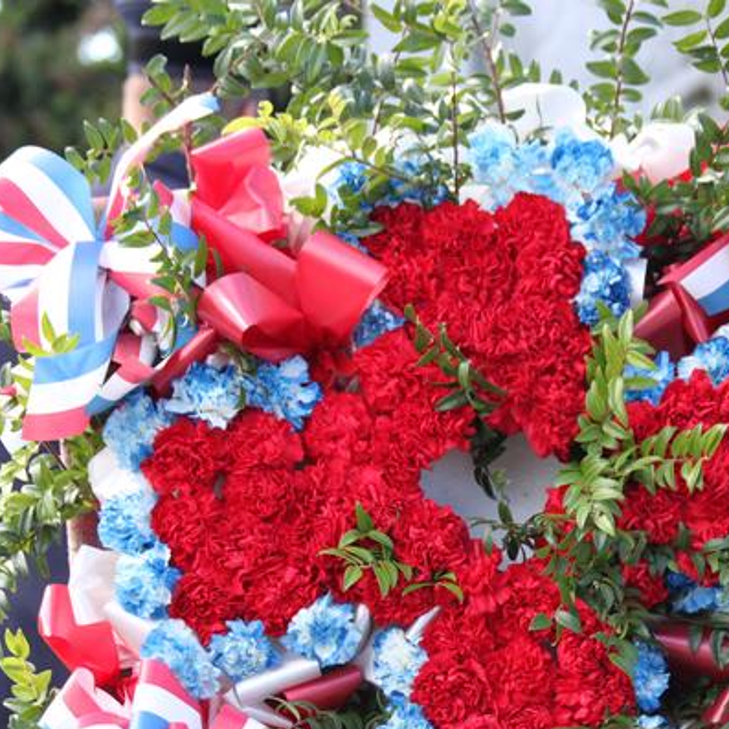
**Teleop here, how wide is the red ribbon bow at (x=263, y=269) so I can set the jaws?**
Approx. 0.15 m.

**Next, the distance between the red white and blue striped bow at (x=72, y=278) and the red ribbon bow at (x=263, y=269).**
Approx. 0.13 m.

